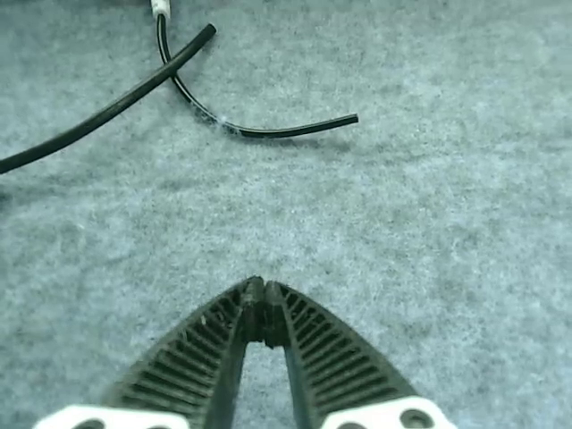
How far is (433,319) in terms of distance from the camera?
0.148 metres

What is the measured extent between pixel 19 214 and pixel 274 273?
11.0cm

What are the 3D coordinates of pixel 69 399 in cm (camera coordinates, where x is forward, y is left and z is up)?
(14.1, 7.9, -6.5)

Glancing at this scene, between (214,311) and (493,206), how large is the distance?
0.121 metres

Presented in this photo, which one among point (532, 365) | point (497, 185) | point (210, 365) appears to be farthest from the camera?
point (497, 185)

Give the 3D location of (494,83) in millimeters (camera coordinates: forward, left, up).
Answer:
(189, -93, 61)

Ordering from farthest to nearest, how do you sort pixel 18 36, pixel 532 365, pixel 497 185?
pixel 18 36, pixel 497 185, pixel 532 365

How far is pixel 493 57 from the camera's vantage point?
195 millimetres

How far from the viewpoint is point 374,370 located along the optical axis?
0.286 ft

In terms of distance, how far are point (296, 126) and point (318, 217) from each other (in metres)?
0.046

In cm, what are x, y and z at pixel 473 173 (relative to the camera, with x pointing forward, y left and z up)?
(17.1, -7.5, 1.8)

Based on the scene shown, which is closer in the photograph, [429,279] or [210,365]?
[210,365]

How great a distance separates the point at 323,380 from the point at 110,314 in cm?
10.1

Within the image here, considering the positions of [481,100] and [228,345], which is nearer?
[228,345]

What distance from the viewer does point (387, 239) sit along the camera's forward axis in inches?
6.31

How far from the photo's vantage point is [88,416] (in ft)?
0.236

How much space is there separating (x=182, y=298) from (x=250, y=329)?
0.180 feet

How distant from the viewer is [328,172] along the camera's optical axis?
6.81 inches

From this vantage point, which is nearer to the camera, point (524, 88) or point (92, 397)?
point (92, 397)

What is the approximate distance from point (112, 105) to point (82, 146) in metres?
0.025

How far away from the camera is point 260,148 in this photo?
0.178 metres

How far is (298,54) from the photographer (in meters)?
0.198

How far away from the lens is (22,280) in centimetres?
15.8
